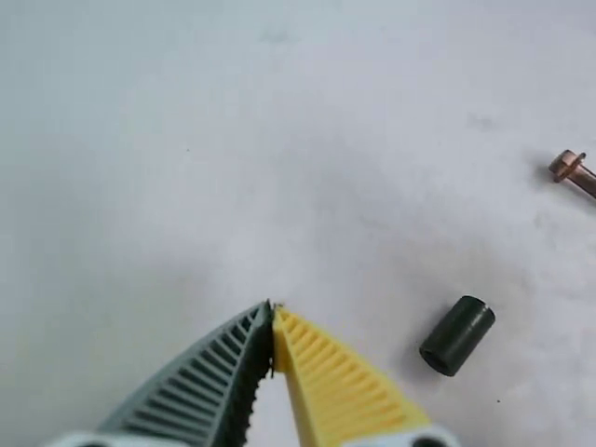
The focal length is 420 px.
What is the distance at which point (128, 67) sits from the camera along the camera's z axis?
24.6 cm

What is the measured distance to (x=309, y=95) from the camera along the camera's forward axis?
243 mm

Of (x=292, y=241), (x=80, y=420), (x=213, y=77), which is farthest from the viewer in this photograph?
(x=213, y=77)

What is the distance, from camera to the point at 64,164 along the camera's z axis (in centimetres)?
21.6

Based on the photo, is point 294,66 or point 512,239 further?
point 294,66

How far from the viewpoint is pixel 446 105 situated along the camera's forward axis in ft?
0.799

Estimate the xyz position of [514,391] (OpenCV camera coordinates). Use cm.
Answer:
(9.1, 7.1, 17.8)

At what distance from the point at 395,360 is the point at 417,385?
1.3cm

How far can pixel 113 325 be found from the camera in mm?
182

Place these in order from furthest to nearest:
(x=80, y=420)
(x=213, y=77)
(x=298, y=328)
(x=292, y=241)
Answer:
(x=213, y=77) > (x=292, y=241) > (x=80, y=420) > (x=298, y=328)

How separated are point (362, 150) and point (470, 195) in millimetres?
61

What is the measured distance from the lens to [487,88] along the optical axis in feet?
0.822

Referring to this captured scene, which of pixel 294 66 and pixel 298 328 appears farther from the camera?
pixel 294 66

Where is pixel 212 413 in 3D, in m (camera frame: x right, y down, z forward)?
(-0.017, 0.037, 0.083)

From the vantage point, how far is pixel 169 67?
0.247 m

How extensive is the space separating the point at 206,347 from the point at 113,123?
0.560 ft

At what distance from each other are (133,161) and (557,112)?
24.0 centimetres

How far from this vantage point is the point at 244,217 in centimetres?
20.7

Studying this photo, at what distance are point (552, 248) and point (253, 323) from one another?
0.545 ft

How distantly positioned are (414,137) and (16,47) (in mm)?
241

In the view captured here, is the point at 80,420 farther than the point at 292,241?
No

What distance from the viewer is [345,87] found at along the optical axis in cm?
24.6

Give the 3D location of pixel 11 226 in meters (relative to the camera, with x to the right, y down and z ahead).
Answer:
(-0.137, 0.001, 0.200)
